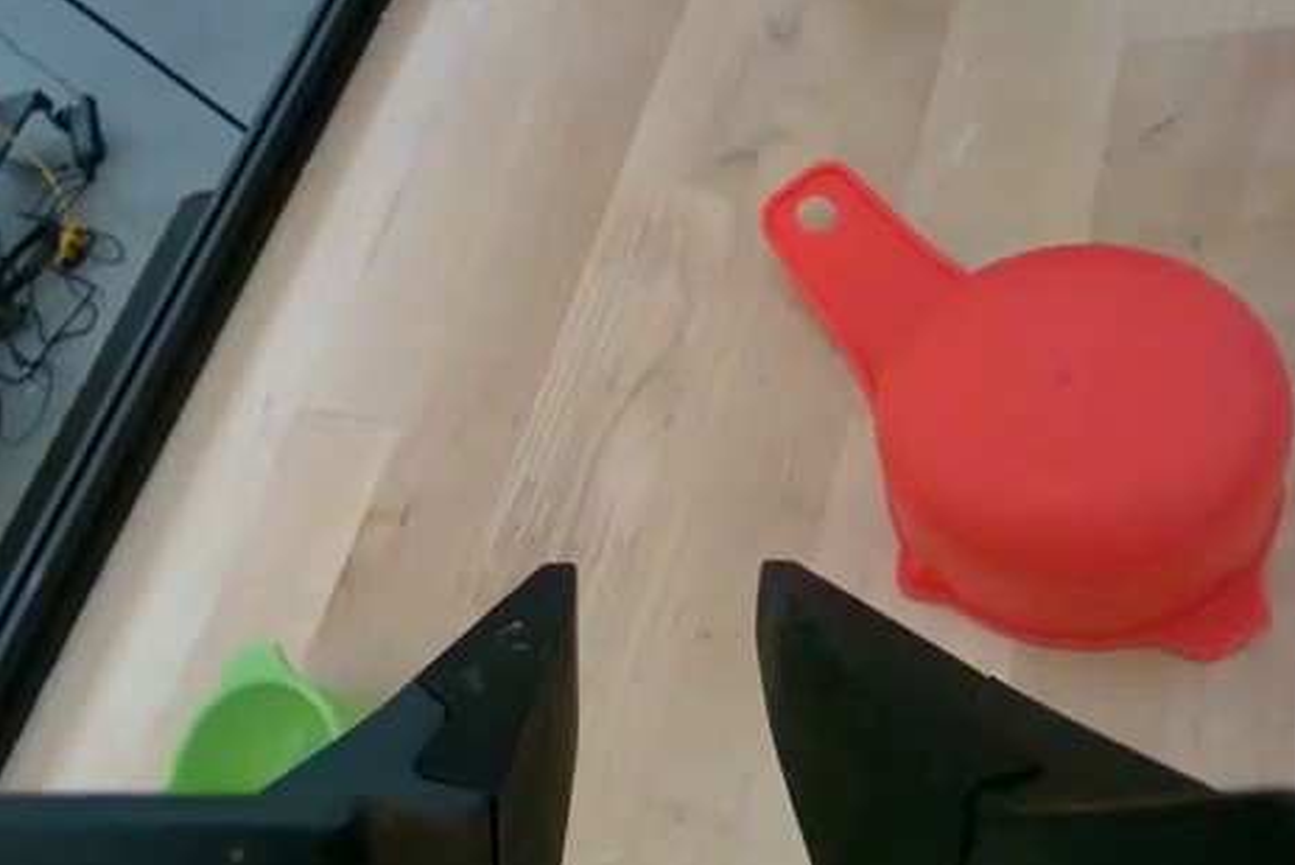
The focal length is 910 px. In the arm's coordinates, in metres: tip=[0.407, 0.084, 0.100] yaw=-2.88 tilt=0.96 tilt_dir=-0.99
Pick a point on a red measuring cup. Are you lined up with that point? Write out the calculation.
Red measuring cup: pixel (1072, 373)
Spot straight below the gripper: (838, 777)
Error right in the image ≈ 0.059 m
Error up in the image ≈ 0.054 m
Image right, in the arm's axes = (cos(yaw), sin(yaw)) = (cos(-2.88), sin(-2.88)) = (-0.966, -0.259)
Image up, in the arm's axes = (-sin(yaw), cos(yaw)) = (0.259, -0.966)
Move = error right × image right + error up × image up = 0.059 × (-0.966, -0.259) + 0.054 × (0.259, -0.966) = (-0.043, -0.067) m
Target = tip + move = (0.407, 0.084) + (-0.043, -0.067) = (0.364, 0.017) m
Distance to move = √((-0.043)² + (-0.067)²) = 0.080 m
Lined up (within 0.02 m)? 0.080 ≥ 0.02, so no
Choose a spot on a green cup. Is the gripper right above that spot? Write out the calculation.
Green cup: pixel (272, 718)
Spot straight below the gripper: (838, 777)
Error right in the image ≈ -0.137 m
Error up in the image ≈ 0.022 m
Image right, in the arm's axes = (cos(yaw), sin(yaw)) = (cos(-2.88), sin(-2.88)) = (-0.966, -0.259)
Image up, in the arm's axes = (-sin(yaw), cos(yaw)) = (0.259, -0.966)
Move = error right × image right + error up × image up = -0.137 × (-0.966, -0.259) + 0.022 × (0.259, -0.966) = (0.138, 0.014) m
Target = tip + move = (0.407, 0.084) + (0.138, 0.014) = (0.545, 0.098) m
Distance to move = √(0.138² + 0.014²) = 0.139 m
Lined up (within 0.02 m)? 0.139 ≥ 0.02, so no
